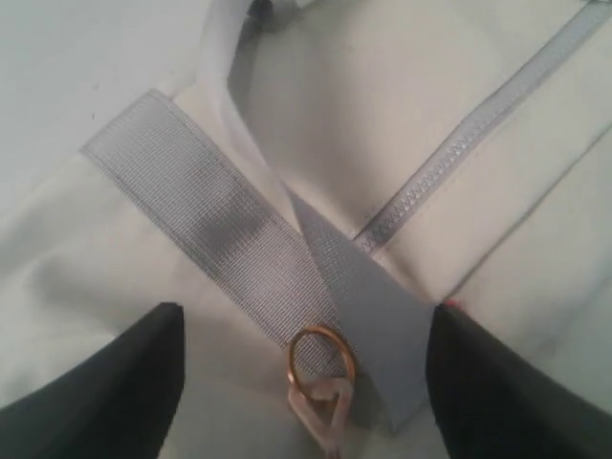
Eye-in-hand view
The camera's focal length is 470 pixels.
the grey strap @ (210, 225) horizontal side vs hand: Left
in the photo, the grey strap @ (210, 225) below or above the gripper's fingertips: Above
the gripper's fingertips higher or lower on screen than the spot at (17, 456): Higher
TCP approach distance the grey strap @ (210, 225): 2.6 in
